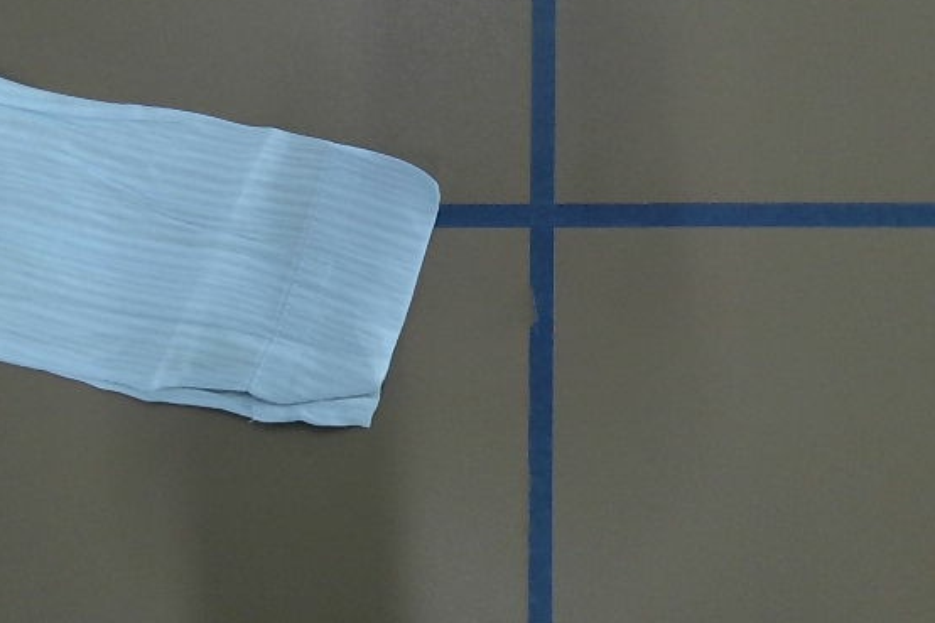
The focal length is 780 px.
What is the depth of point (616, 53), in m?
0.326
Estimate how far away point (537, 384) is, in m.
0.324
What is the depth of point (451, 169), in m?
0.328
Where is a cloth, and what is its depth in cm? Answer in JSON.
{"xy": [157, 254], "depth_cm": 32.9}
